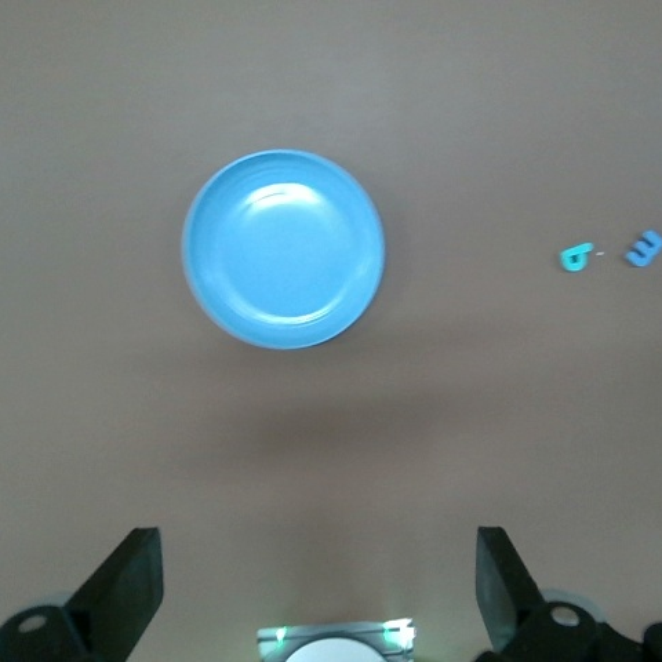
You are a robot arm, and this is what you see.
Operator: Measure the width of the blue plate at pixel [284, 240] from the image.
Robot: Around 199 mm.
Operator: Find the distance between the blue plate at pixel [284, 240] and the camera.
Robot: Around 548 mm.
